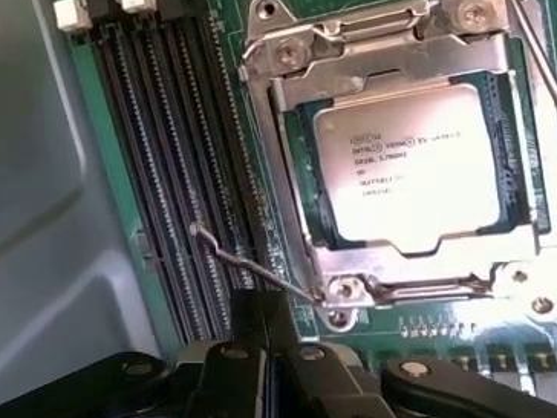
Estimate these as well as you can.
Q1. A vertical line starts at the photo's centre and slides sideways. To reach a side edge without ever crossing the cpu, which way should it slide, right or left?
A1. left

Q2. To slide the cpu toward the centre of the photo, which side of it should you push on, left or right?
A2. right

